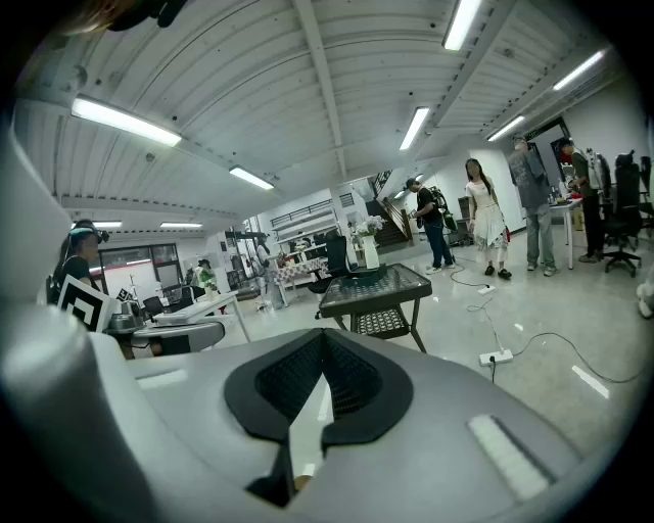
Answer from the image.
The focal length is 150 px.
[request] Give me the depth of the surface at (x=384, y=117).
[reply] around 2.05 metres
[request] Where along the depth axis is the surface at (x=373, y=122), counting from the camera?
[reply] around 2.15 metres
[request] depth check: the surface at (x=456, y=173) vs the surface at (x=222, y=274), which is farther
[reply] the surface at (x=222, y=274)
[request] What distance separates the surface at (x=334, y=157) from the camera?
[reply] around 3.18 metres
[request] Quick one: depth of the surface at (x=313, y=254)?
[reply] around 4.77 metres
